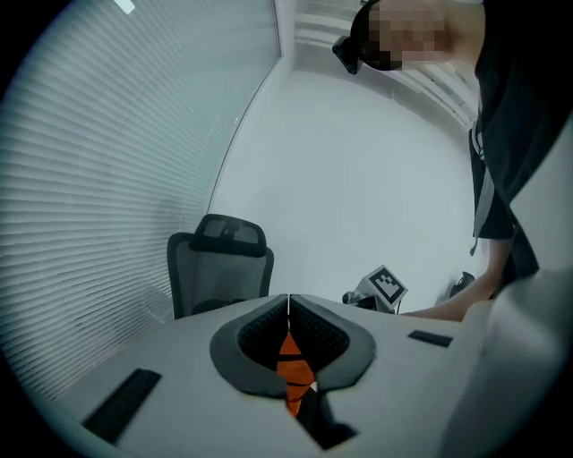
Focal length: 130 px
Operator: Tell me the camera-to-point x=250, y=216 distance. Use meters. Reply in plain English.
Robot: Point x=250, y=216 sits 0.814 m from the camera.
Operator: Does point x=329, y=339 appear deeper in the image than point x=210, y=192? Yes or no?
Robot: No.
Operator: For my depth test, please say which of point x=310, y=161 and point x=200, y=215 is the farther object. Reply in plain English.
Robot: As for point x=310, y=161 and point x=200, y=215, the farther away is point x=310, y=161.
